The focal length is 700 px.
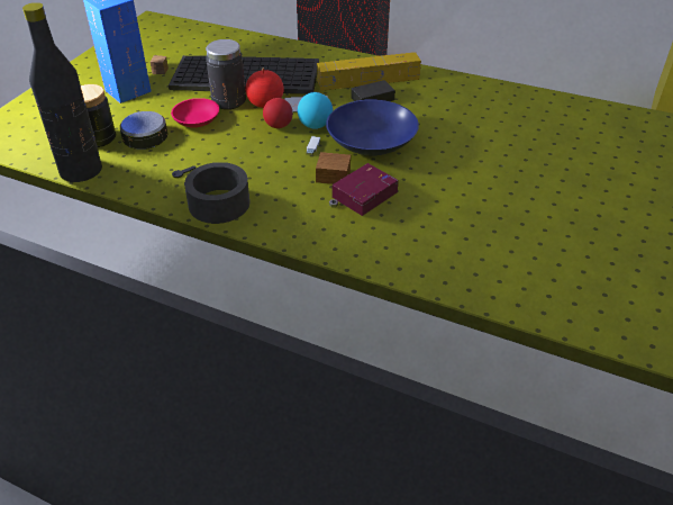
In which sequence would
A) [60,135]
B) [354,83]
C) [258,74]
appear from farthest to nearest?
[354,83] > [258,74] > [60,135]

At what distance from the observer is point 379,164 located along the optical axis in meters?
1.24

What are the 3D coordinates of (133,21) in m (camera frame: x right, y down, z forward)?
(-0.390, -0.442, 1.318)

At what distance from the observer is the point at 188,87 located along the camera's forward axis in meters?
1.42

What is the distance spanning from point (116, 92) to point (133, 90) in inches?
1.34

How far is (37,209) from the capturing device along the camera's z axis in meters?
2.35

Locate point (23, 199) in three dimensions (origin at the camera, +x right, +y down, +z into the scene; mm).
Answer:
(-1098, -185, 2396)

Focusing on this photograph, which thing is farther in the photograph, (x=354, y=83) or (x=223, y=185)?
(x=354, y=83)

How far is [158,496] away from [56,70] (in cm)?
75.2

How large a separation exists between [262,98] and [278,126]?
0.08 meters

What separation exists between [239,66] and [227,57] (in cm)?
3.6

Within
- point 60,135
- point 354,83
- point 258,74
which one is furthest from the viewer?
point 354,83

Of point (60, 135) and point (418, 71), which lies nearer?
point (60, 135)

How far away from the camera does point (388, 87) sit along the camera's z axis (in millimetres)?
1391

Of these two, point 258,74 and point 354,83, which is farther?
point 354,83

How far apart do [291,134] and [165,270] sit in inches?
38.61

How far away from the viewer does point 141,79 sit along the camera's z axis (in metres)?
1.40

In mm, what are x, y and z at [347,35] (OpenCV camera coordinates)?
(45, -874, 2816)

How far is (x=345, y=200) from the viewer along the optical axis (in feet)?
3.76

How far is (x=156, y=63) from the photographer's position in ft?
4.81

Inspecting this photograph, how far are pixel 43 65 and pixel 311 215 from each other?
481 mm

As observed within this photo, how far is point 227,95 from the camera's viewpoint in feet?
4.42

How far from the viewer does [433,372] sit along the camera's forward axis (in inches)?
73.40
